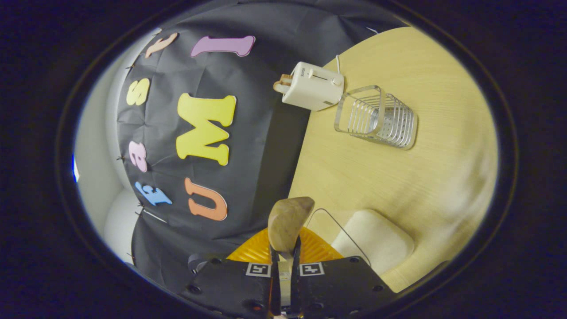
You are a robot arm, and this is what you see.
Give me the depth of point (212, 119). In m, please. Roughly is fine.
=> 0.57
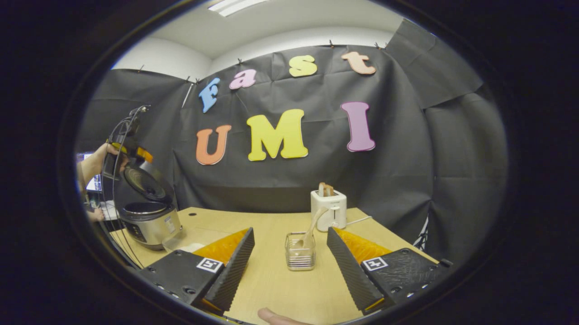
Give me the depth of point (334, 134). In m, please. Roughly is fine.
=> 0.73
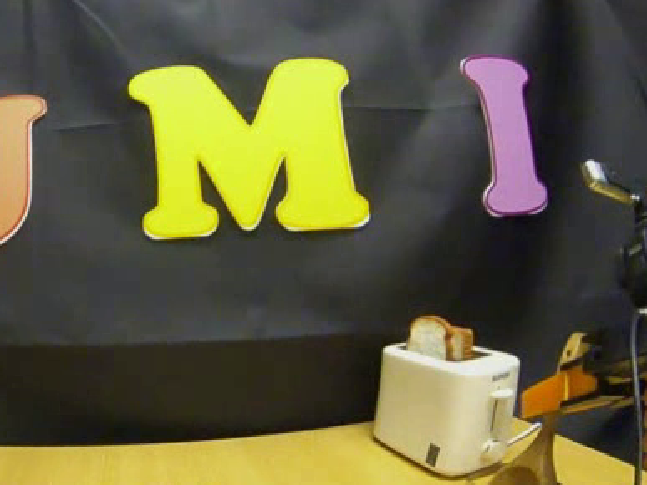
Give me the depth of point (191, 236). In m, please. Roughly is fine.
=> 0.71
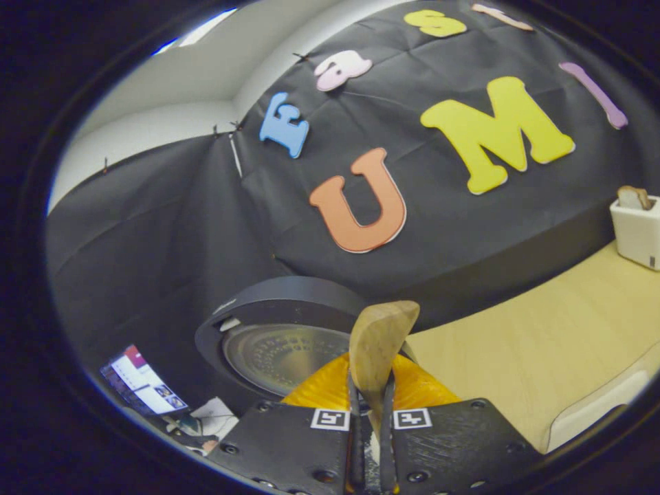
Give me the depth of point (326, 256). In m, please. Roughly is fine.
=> 0.84
